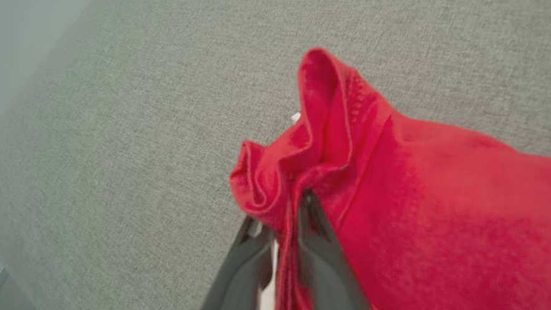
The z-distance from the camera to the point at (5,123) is 33.8 centimetres.
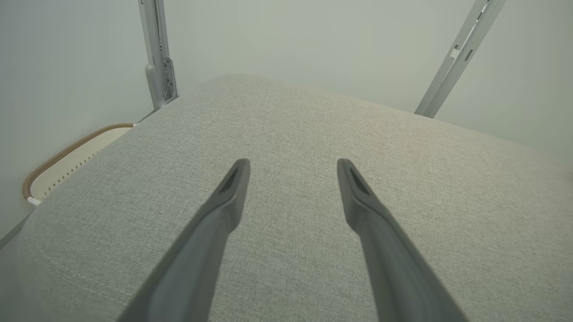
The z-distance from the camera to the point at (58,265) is 17.6 centimetres.
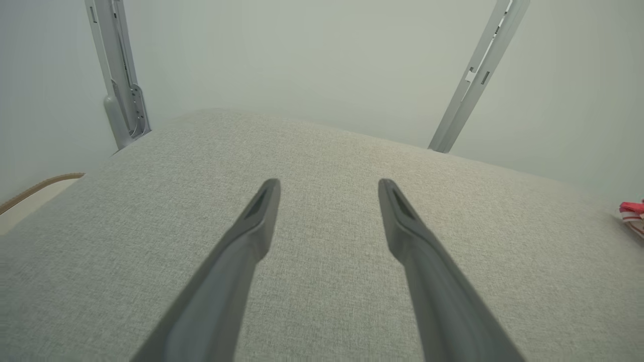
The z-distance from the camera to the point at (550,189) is 43.9 centimetres.
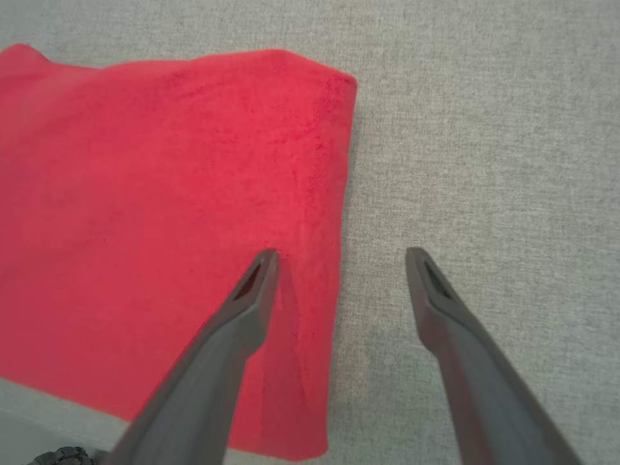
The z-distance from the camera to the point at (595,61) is 13.3 centimetres.
